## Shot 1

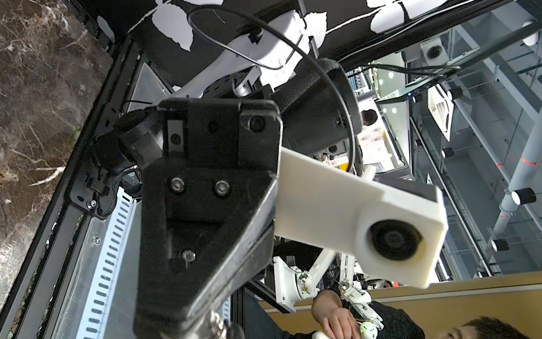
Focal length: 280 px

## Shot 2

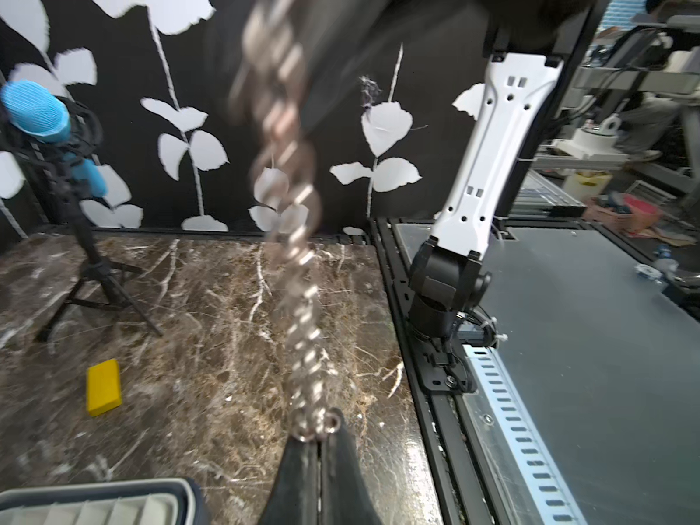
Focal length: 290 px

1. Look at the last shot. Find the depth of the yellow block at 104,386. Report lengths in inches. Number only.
12.9
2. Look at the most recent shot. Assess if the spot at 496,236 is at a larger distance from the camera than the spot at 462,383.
yes
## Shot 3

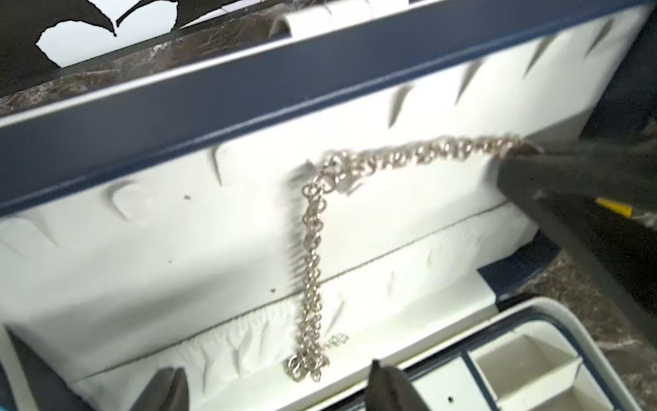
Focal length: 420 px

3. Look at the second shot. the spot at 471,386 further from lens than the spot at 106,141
no
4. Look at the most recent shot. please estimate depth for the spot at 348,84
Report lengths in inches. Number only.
3.9
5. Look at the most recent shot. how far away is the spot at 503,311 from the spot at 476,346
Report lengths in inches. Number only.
1.0
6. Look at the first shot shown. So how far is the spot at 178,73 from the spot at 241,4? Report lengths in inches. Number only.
8.6
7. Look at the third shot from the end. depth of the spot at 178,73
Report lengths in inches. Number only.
26.9
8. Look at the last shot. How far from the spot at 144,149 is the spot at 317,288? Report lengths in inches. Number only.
4.2
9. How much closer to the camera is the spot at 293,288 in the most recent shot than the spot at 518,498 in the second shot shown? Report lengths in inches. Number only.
5.8
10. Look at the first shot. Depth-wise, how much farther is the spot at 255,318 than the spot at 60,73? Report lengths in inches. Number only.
17.7
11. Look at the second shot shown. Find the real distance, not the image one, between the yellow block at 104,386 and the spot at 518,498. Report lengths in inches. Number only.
18.5
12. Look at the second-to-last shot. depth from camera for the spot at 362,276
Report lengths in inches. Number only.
21.7
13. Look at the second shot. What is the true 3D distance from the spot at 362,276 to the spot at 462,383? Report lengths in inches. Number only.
9.0
